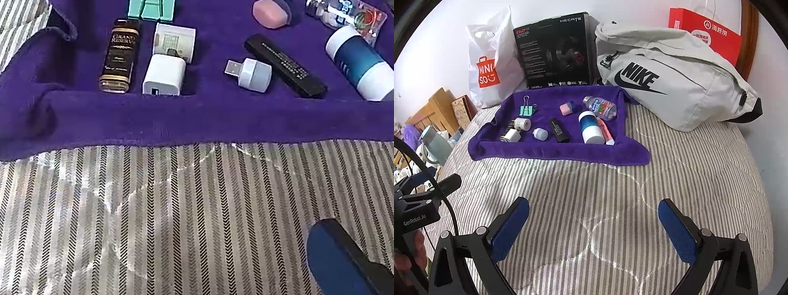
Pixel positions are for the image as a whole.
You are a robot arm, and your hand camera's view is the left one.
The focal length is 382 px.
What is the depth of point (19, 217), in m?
0.226
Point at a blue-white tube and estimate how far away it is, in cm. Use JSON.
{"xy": [363, 64], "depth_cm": 27.6}
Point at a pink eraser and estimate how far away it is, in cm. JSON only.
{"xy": [269, 11], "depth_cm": 33.3}
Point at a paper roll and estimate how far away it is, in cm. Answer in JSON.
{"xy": [175, 40], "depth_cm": 28.8}
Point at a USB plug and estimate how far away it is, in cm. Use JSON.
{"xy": [251, 73], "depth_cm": 27.9}
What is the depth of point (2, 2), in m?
0.368
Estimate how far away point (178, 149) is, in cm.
26.1
